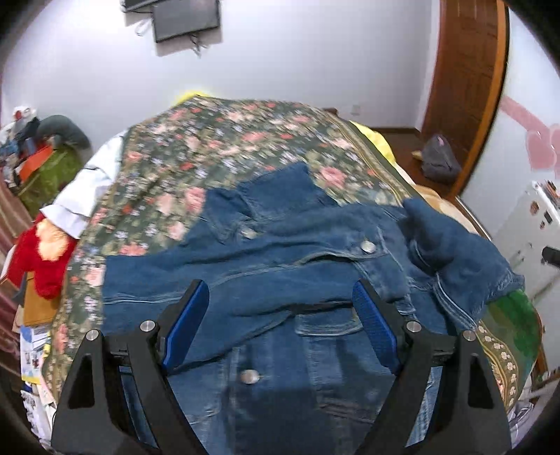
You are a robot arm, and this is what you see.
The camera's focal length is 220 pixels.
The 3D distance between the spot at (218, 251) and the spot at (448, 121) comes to 2209mm.
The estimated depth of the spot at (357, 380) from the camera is 146mm.
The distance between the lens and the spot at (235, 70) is 1125mm.
